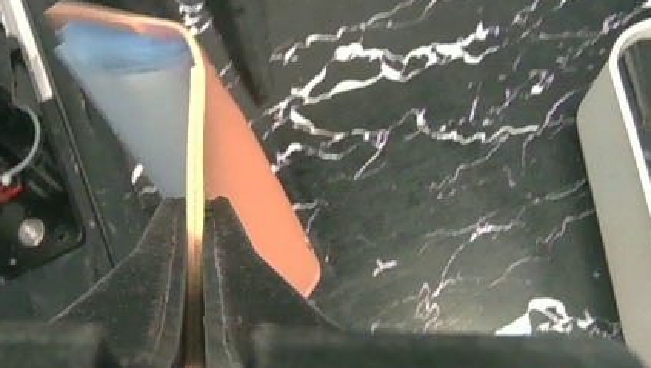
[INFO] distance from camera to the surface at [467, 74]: 49.2 centimetres.
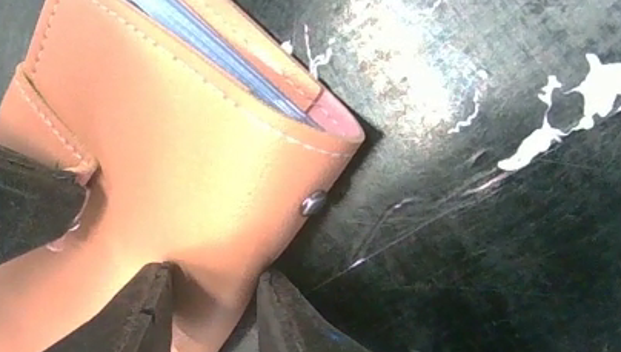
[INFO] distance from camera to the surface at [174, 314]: 14.8 centimetres.
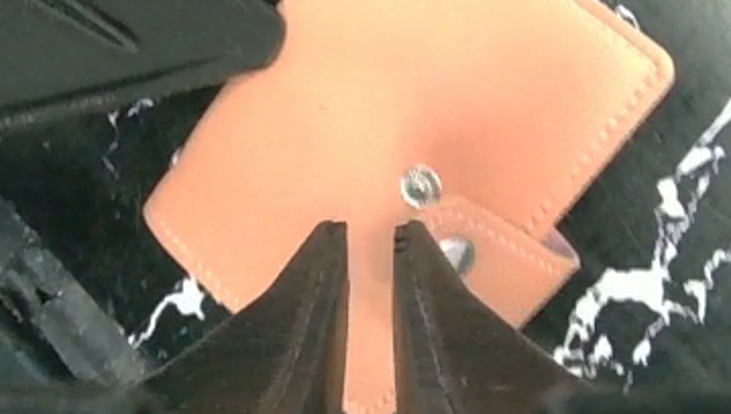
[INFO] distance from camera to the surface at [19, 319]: 26.6 centimetres.
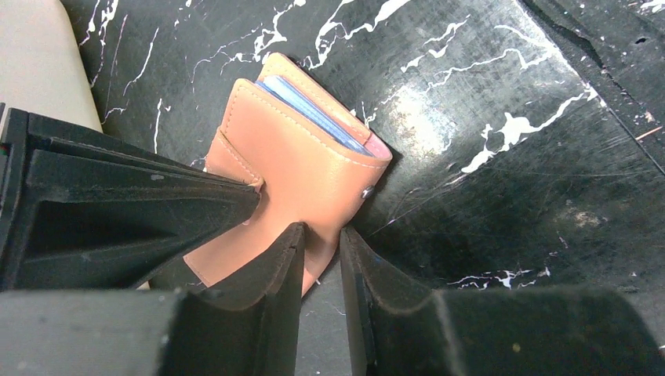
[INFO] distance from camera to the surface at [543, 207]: 11.3 centimetres.
